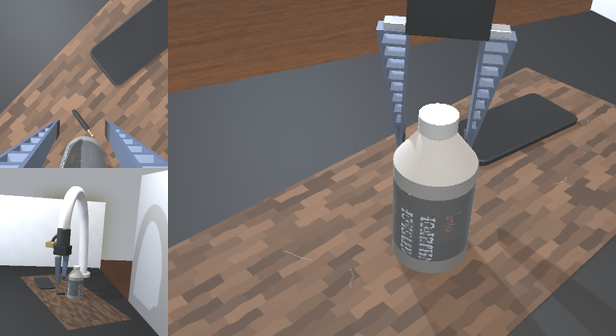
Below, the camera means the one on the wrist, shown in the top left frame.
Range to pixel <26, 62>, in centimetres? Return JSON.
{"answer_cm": 20.9}

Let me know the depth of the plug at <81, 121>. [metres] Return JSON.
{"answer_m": 0.196}

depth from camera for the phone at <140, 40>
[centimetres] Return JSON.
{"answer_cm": 19.3}

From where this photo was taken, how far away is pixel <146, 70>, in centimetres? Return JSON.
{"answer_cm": 20.1}

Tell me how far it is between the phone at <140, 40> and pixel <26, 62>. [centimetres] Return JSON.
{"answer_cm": 19.3}

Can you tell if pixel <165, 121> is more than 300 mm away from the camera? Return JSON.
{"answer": false}

